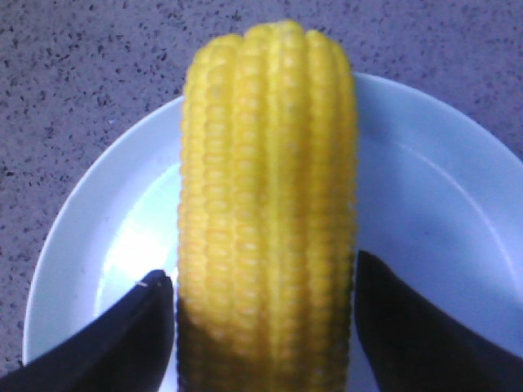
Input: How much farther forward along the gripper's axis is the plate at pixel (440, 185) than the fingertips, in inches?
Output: The along-axis distance from the fingertips to the plate at pixel (440, 185) works out to 1.5 in.
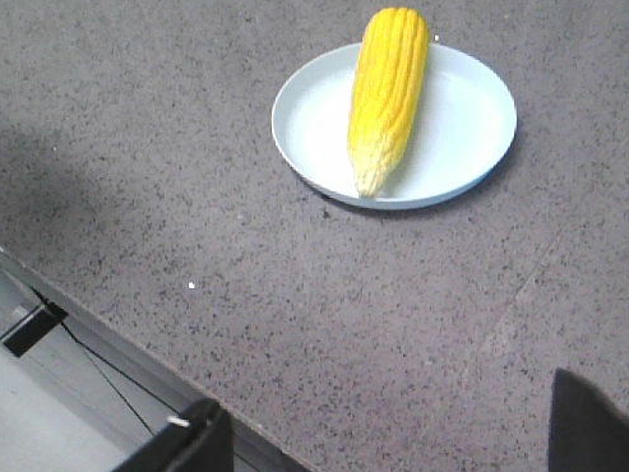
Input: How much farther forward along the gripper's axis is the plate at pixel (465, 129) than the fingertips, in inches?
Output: The along-axis distance from the fingertips to the plate at pixel (465, 129) works out to 15.5 in.
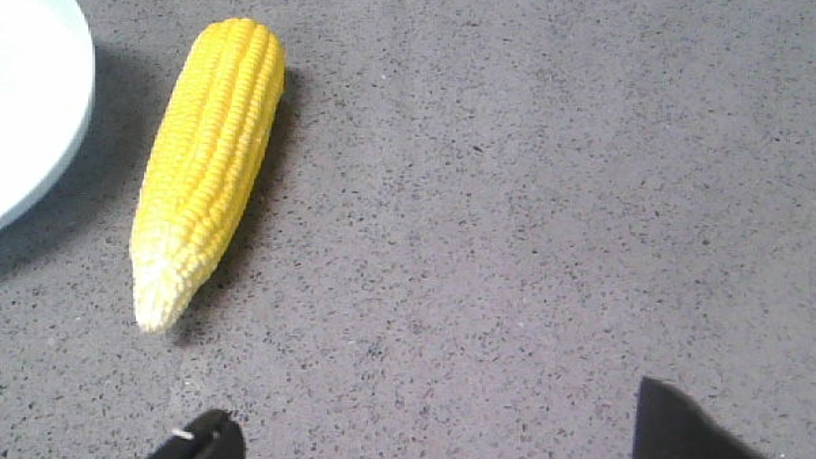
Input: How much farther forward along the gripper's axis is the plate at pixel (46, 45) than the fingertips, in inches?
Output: The along-axis distance from the fingertips to the plate at pixel (46, 45) works out to 12.4 in.
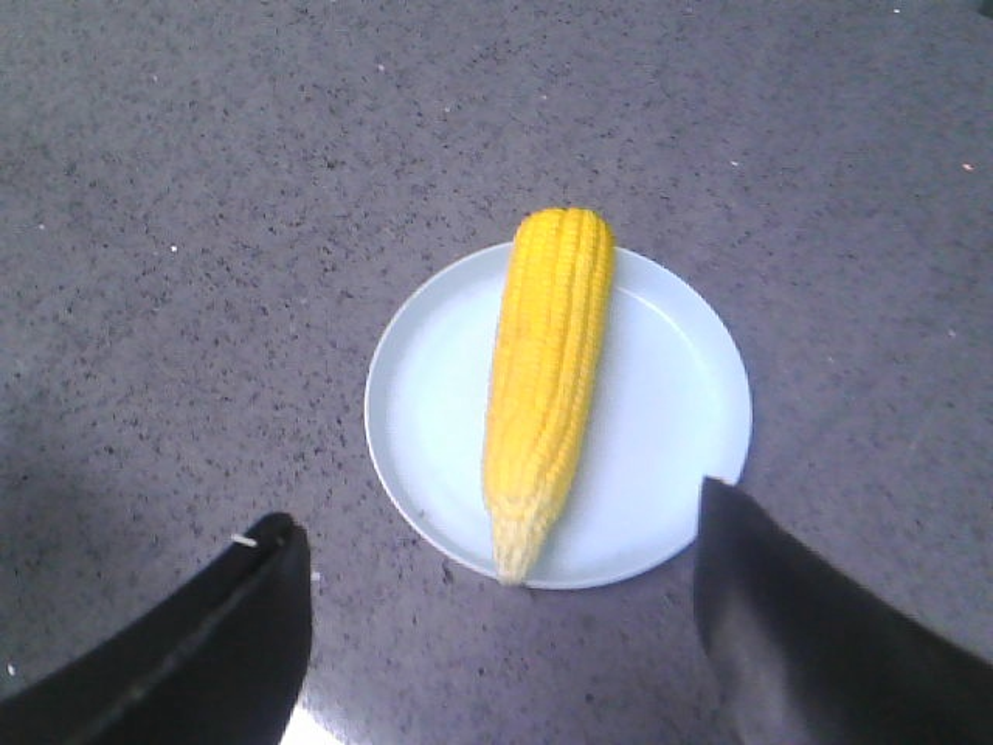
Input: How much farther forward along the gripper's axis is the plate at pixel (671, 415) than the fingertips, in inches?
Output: The along-axis distance from the fingertips to the plate at pixel (671, 415) works out to 9.6 in.
